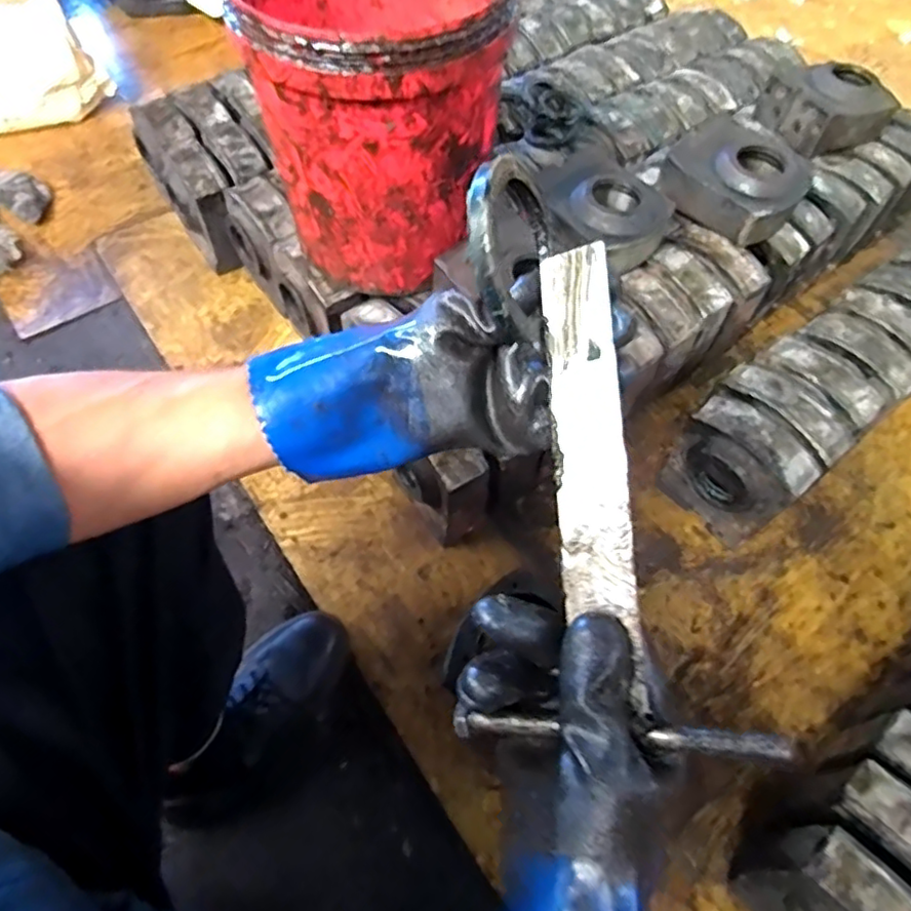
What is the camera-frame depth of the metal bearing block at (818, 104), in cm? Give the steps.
Edge pixels: (755, 106), (900, 106)
Actual size across the view ≈ 25.5 cm
Apparent size = 900 − 755 = 145 px
Focal length ≈ 640 px
Distance = focal length × actual size / apparent size = 640 × 25.5 / 145 = 112.6 cm
